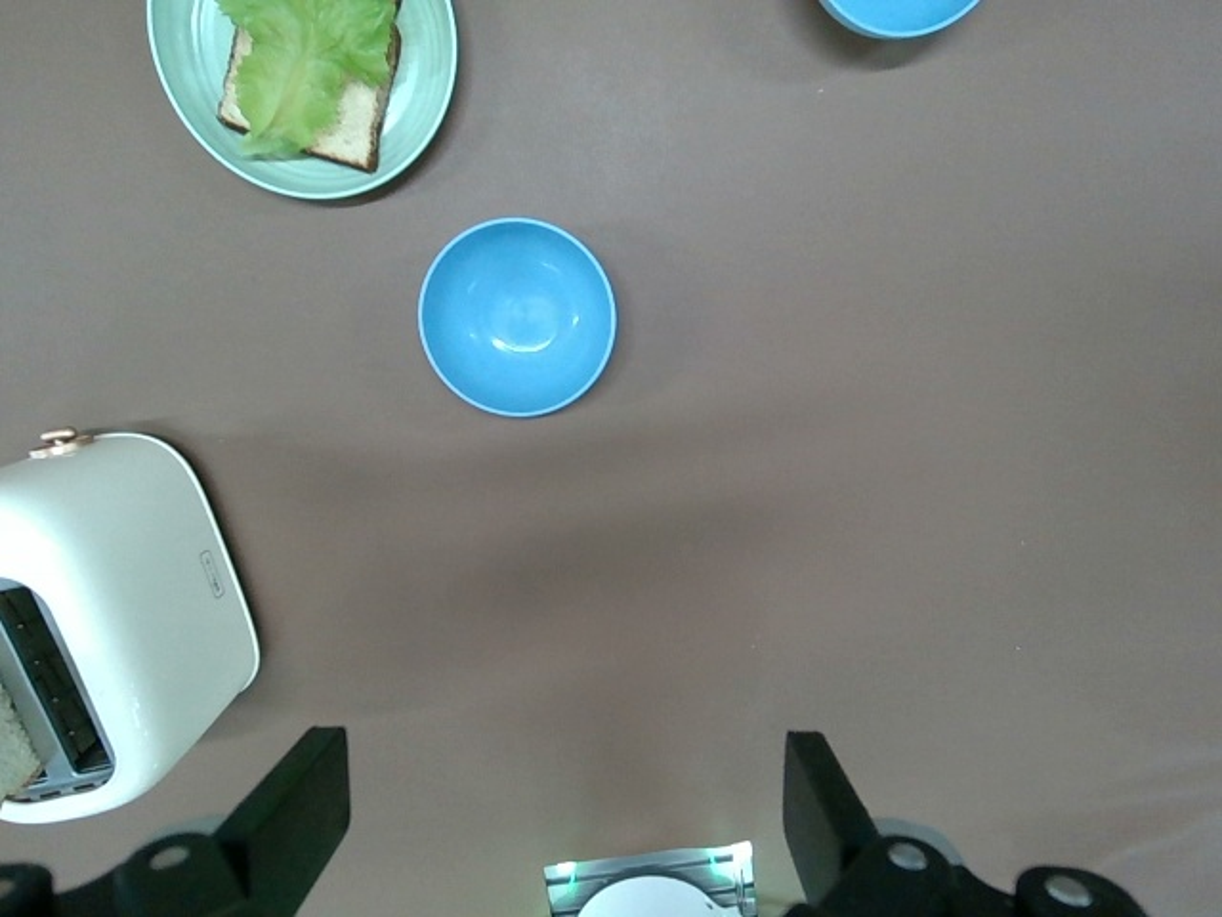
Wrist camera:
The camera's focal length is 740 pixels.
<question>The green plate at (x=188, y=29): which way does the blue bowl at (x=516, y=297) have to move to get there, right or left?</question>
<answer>left</answer>
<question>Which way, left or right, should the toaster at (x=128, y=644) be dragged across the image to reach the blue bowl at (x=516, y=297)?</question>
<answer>right</answer>
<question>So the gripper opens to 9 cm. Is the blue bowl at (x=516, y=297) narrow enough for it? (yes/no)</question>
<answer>no</answer>
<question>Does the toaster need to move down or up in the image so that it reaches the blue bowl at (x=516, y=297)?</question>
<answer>up</answer>
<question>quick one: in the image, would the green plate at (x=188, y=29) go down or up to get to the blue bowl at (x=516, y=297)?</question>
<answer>down</answer>
